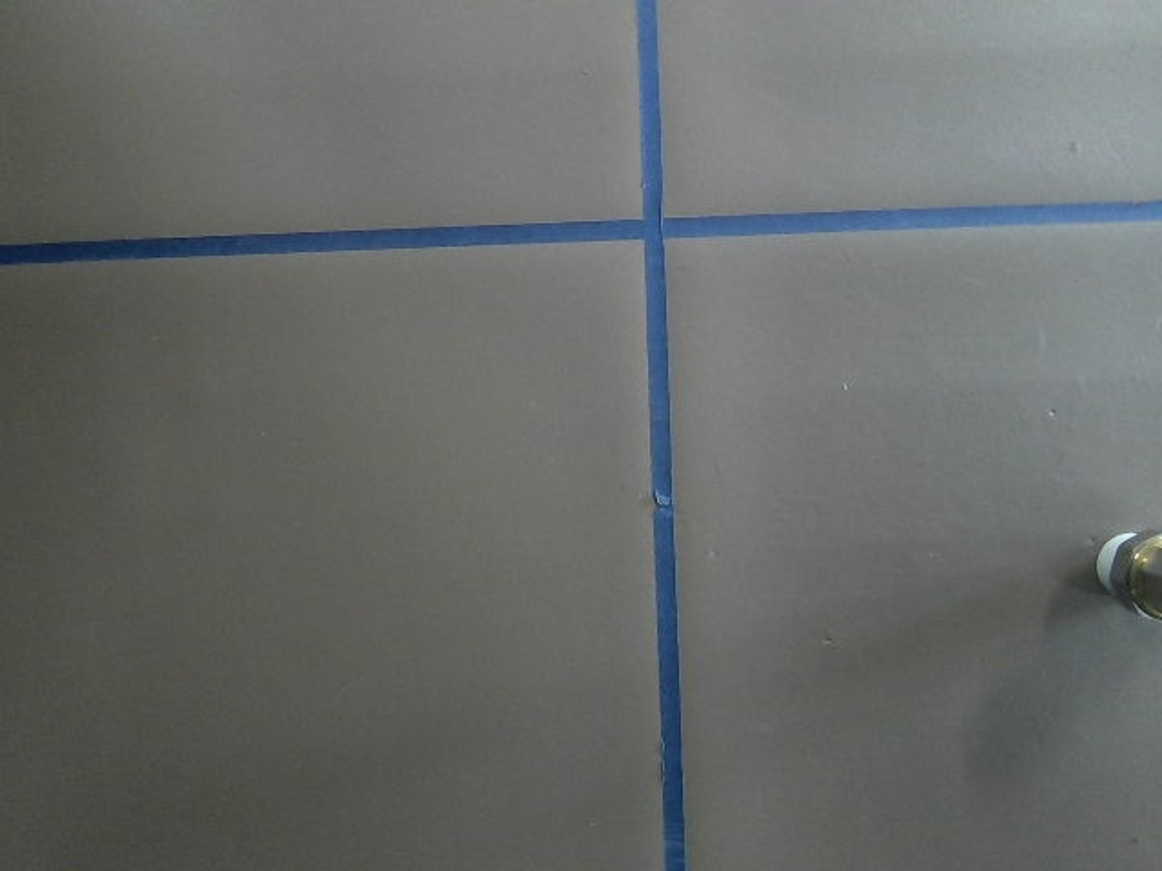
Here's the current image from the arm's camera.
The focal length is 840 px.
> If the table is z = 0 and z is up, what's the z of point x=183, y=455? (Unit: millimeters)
approximately 0mm
